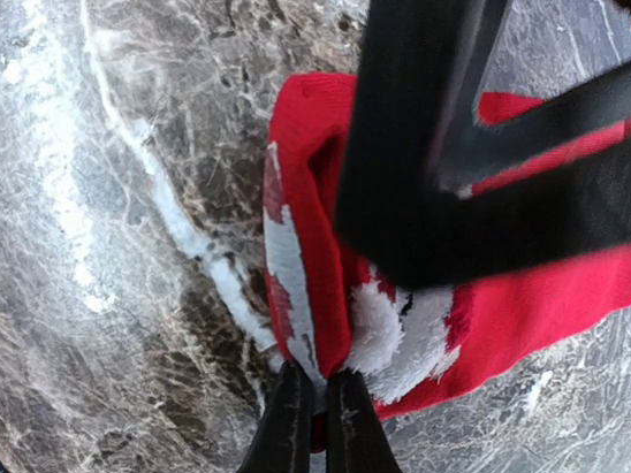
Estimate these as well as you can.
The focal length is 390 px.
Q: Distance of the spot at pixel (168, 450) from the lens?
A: About 84 mm
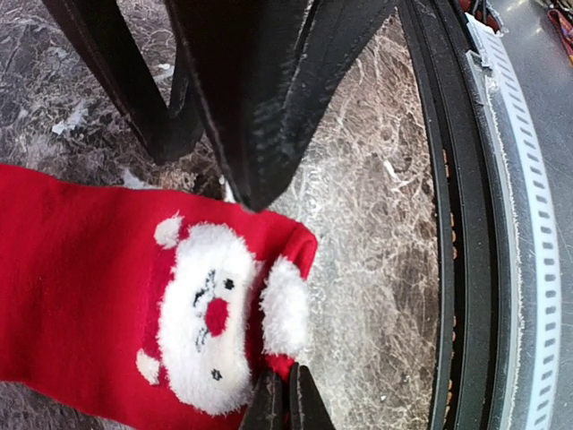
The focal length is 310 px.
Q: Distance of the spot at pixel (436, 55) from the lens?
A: About 172 mm
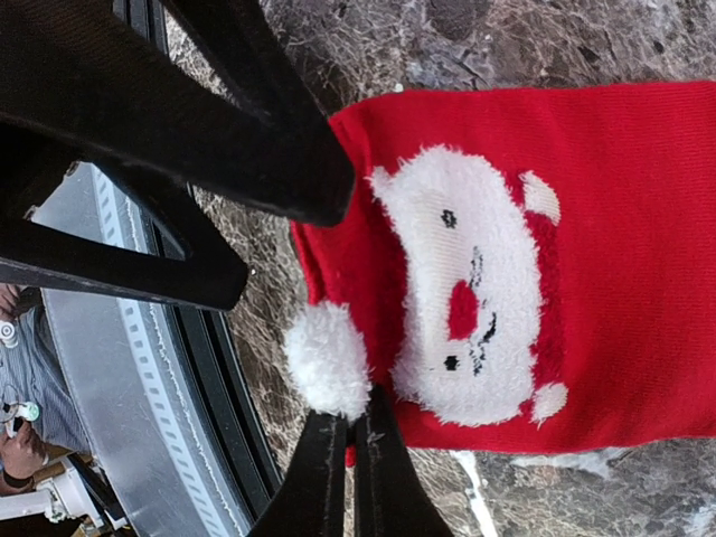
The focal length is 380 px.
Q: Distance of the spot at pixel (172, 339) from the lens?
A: About 197 mm
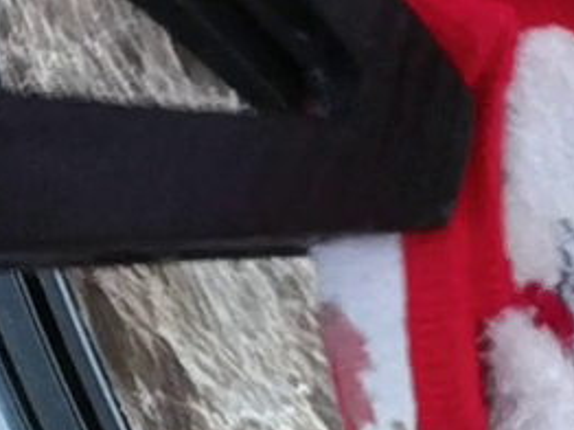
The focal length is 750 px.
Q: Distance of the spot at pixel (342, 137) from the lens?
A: About 62 mm
